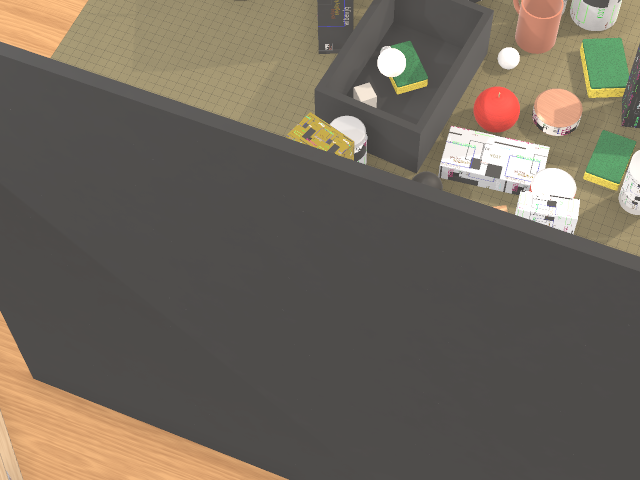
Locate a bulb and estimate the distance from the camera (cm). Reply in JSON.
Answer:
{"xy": [391, 62], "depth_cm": 226.5}

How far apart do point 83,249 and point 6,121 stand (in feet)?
1.110

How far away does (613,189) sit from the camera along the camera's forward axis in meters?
2.229

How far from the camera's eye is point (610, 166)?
7.296ft

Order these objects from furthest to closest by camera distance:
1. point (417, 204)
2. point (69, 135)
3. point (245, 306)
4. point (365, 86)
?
point (365, 86), point (245, 306), point (69, 135), point (417, 204)

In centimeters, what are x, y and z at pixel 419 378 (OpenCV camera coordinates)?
(15.8, 22.1, 205.9)

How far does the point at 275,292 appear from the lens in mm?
2008

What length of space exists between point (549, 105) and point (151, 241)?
75.4cm

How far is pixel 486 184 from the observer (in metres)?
2.227

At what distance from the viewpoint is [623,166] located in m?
2.224

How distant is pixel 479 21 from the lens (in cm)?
227.2

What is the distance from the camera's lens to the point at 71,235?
2.138 metres

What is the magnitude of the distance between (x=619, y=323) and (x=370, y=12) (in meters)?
0.849

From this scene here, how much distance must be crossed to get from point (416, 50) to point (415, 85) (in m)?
0.093

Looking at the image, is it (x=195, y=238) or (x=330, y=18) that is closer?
(x=195, y=238)

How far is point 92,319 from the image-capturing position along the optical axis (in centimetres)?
241.8

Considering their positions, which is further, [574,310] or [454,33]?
[454,33]

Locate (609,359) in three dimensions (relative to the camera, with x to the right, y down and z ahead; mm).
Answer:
(395, 163, 1765)
